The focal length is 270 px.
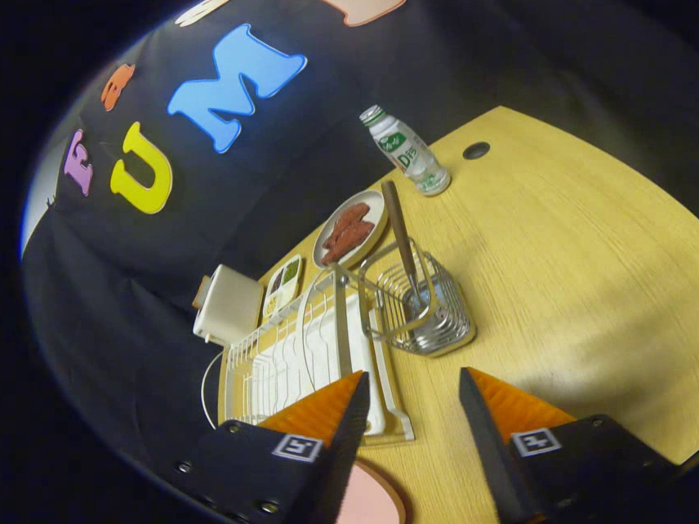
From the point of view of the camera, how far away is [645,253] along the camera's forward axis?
0.410 feet

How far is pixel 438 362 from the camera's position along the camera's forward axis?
248 mm

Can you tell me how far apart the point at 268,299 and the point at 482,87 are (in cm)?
80.1

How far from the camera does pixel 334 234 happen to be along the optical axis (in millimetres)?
578

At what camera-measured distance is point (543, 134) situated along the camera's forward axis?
1.024 feet

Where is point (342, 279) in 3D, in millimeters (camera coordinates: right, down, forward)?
(-9, 24, 329)

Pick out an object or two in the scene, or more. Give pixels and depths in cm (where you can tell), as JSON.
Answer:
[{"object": "pink plate", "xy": [372, 507]}, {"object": "small rectangular tray", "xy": [283, 284], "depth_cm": 64.5}, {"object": "wire basket", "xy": [424, 307]}, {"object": "spoon", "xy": [401, 237], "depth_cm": 23.6}, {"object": "oval dish", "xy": [376, 217]}, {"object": "thin white cord", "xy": [203, 380]}]

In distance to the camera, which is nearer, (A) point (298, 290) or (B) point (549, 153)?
(B) point (549, 153)

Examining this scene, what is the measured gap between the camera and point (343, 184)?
66.1 centimetres

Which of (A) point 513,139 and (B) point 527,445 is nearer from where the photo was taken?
(B) point 527,445

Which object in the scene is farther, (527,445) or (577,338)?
(577,338)

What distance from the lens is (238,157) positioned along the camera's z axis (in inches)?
23.83

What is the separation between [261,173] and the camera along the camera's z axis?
2.094ft

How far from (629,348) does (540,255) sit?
0.482ft

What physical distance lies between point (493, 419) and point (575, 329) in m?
0.154

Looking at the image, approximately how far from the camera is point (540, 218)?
0.245m

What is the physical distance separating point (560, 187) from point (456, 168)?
21.9 centimetres

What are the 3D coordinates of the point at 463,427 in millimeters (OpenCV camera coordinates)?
(92, 175, 183)
